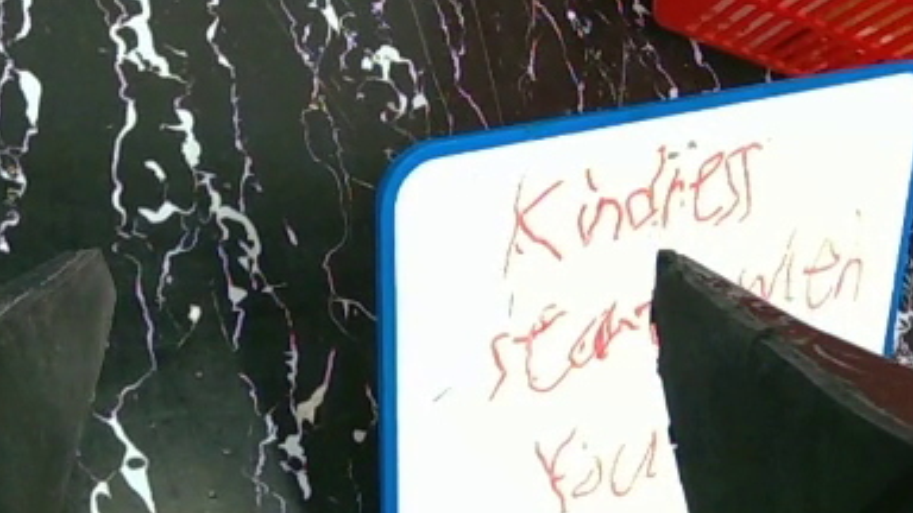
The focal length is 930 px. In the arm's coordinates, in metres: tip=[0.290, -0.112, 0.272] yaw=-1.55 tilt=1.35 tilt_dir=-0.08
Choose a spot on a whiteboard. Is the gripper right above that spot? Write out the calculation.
Whiteboard: at (526, 447)
Going straight down, the gripper lands at: (117, 465)
Offset right in the picture ≈ 0.145 m
Offset up in the picture ≈ 0.007 m
Picture right, in the arm's axes = (cos(yaw), sin(yaw)) = (cos(-1.55), sin(-1.55)) = (0.021, -1.000)
Picture up, in the arm's axes = (-sin(yaw), cos(yaw)) = (1.000, 0.021)
Move = offset right × picture right + offset up × picture up = 0.145 × (0.021, -1.000) + 0.007 × (1.000, 0.021) = (0.010, -0.145) m
New position = tip + move = (0.290, -0.112) + (0.010, -0.145) = (0.300, -0.257) m
Distance to move = √(0.010² + (-0.145)²) = 0.145 m
Lined up (within 0.02 m)? 0.145 ≥ 0.02, so no
